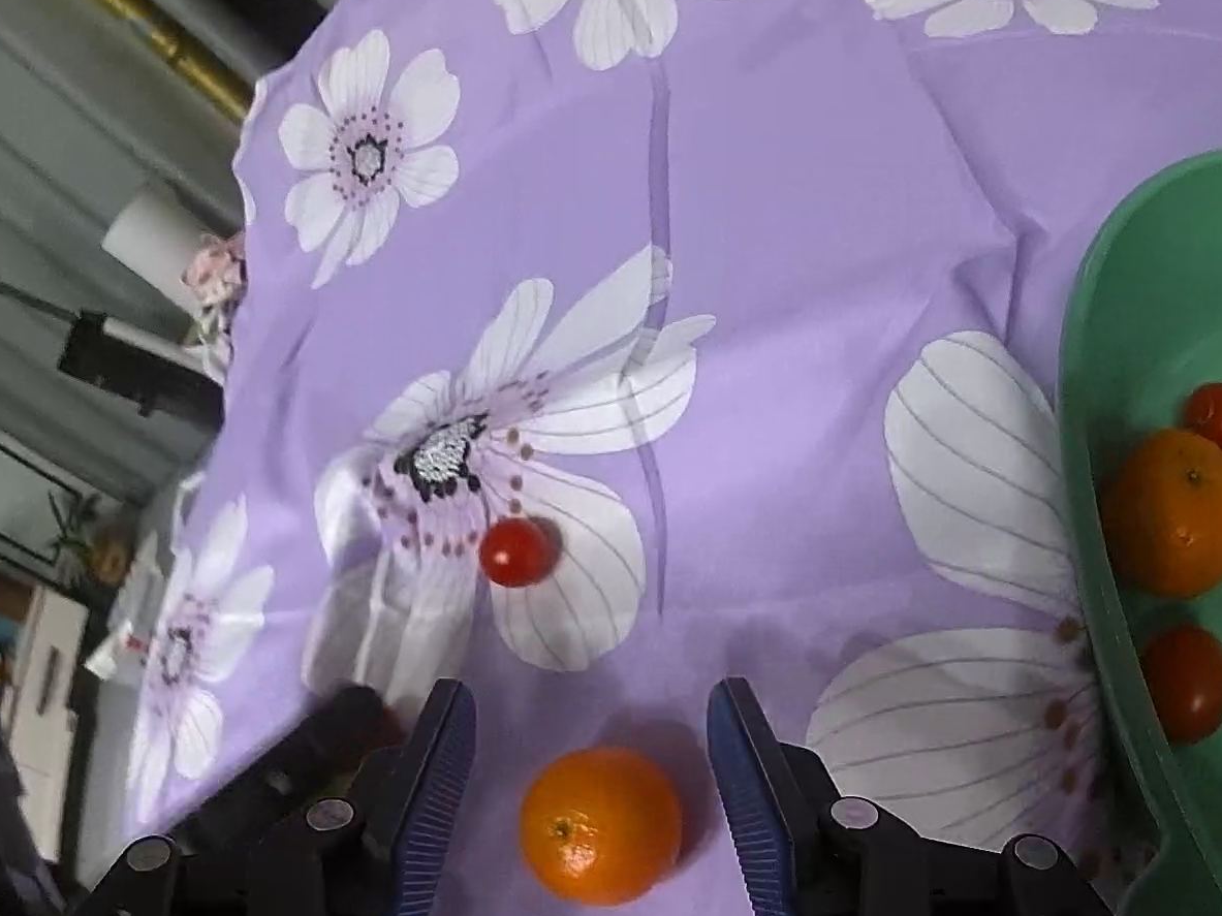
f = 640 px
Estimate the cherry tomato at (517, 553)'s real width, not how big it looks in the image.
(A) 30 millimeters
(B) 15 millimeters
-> A
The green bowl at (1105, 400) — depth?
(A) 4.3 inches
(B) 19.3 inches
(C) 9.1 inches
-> A
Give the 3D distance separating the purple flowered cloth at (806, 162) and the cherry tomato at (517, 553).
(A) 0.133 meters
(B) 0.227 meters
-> B
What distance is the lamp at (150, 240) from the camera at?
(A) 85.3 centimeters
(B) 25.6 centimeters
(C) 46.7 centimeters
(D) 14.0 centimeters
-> A
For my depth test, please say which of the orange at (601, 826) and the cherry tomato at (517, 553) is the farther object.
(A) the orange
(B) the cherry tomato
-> B
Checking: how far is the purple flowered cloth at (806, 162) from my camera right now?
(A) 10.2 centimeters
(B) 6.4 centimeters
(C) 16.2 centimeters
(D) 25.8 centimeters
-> D
